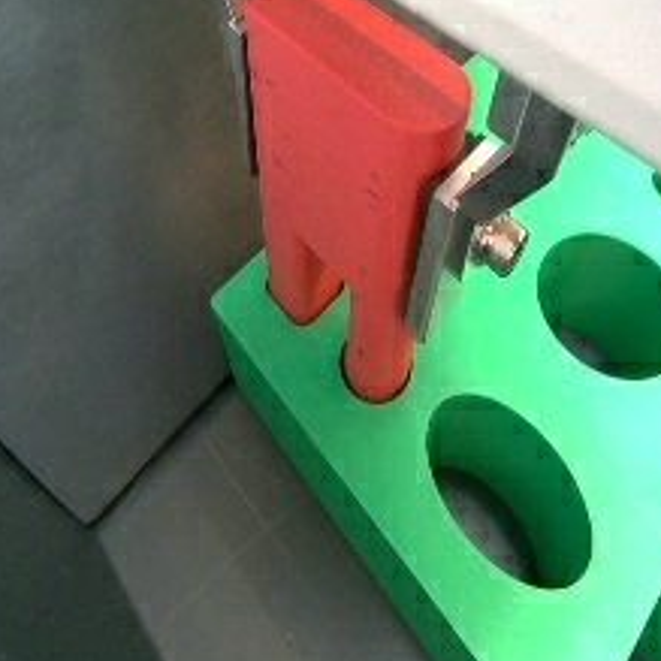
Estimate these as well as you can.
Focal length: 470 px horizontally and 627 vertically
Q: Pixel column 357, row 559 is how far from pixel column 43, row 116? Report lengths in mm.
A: about 186mm
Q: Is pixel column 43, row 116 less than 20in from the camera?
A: yes
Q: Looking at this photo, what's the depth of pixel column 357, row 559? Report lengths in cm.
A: about 19.4cm
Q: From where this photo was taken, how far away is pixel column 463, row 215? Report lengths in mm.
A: about 112mm
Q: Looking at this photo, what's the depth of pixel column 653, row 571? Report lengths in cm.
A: about 13.9cm
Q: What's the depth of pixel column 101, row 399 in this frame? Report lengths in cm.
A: about 20.0cm
